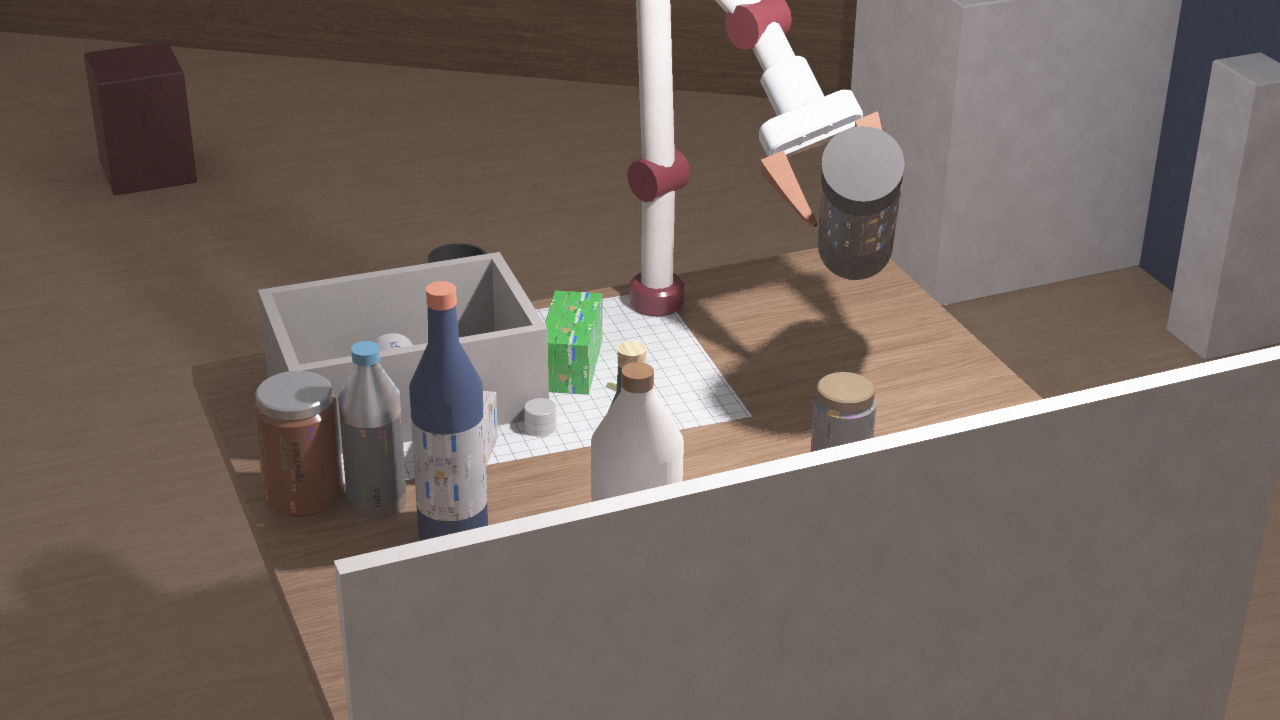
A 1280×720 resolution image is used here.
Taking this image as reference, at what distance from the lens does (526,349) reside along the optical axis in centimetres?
223.9

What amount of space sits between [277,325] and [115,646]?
3.735 ft

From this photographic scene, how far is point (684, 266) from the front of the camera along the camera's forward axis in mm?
4290

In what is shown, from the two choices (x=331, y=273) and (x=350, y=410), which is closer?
(x=350, y=410)

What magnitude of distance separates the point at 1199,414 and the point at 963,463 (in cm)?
26.4

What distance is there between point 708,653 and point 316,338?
2.600 feet

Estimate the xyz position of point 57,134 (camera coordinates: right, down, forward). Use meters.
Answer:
(-1.468, -0.568, 4.861)

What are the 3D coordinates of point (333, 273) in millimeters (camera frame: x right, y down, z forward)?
(-675, -190, 4249)

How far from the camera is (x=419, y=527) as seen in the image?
6.815 ft

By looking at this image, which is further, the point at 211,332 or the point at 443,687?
the point at 211,332

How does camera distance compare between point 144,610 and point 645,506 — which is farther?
point 144,610

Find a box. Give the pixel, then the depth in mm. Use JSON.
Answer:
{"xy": [573, 340], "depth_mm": 2309}

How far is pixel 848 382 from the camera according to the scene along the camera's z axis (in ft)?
6.83

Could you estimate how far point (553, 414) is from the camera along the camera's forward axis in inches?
88.63

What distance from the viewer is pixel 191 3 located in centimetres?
528.8

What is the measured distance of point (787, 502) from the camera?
1723 millimetres

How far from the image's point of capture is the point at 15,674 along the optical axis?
10.150 ft

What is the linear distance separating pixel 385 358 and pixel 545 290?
2.02 meters
